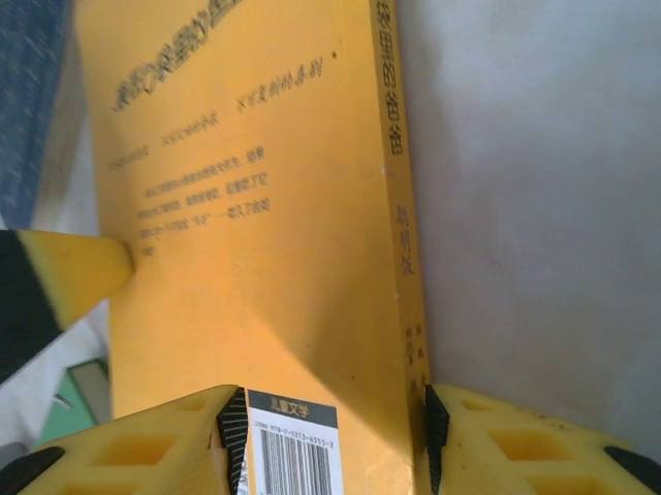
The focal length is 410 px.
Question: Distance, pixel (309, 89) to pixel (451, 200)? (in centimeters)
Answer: Roughly 4.4 cm.

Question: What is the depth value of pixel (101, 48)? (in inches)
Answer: The depth is 6.5 in.

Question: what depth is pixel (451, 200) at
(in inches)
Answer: Its depth is about 3.9 in.

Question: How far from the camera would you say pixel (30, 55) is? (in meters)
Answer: Estimated at 0.224 m.

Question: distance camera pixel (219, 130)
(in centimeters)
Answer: I'd estimate 11.9 cm.

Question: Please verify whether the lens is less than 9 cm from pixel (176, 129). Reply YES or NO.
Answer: NO

